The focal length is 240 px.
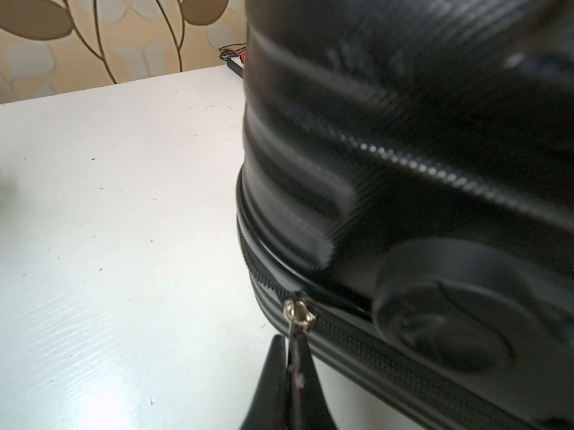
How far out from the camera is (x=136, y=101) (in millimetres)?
392

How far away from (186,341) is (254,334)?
0.170 feet

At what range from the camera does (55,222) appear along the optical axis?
233 mm

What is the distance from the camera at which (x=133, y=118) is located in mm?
362

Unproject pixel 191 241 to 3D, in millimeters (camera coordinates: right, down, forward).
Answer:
(-95, 24, 235)

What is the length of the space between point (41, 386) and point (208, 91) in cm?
42.5

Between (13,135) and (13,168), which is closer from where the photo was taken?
(13,168)

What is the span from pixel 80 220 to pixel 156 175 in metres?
0.087

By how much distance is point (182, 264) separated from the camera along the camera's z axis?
0.718 feet

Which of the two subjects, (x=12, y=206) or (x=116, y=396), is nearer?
(x=116, y=396)

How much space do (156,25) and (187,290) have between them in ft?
1.805

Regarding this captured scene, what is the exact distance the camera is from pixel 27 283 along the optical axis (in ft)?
0.637

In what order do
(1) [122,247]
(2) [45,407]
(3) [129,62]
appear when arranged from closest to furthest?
(2) [45,407] → (1) [122,247] → (3) [129,62]

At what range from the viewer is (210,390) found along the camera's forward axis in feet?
0.538

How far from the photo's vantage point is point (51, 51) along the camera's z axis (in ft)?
1.338

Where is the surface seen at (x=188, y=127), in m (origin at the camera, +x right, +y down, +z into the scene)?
(-0.150, -0.124, 0.359)

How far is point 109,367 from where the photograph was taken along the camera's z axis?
0.543ft

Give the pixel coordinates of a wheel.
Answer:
[444, 309]
